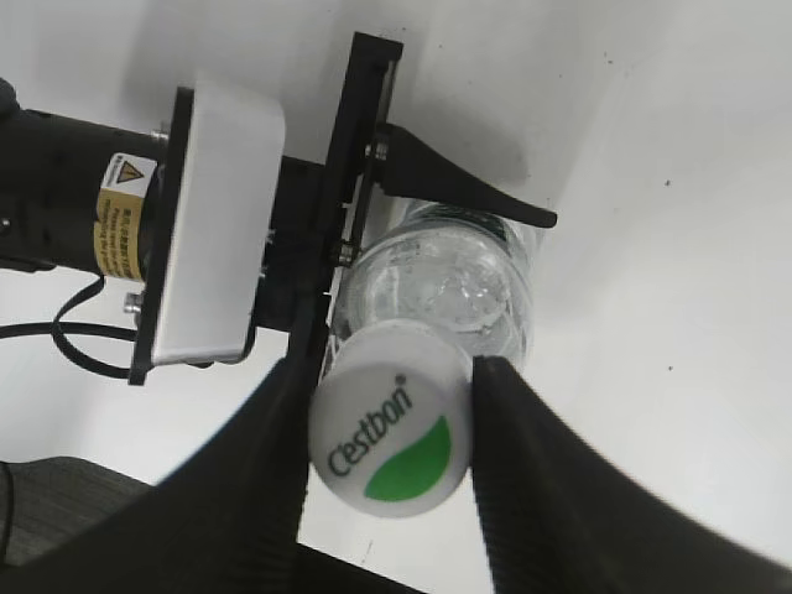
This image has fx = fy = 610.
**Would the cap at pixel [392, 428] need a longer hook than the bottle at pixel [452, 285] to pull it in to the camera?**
No.

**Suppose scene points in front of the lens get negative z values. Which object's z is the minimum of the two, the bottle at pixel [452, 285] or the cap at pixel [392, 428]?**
The bottle.

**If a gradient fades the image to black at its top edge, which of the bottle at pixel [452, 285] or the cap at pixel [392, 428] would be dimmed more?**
The bottle.

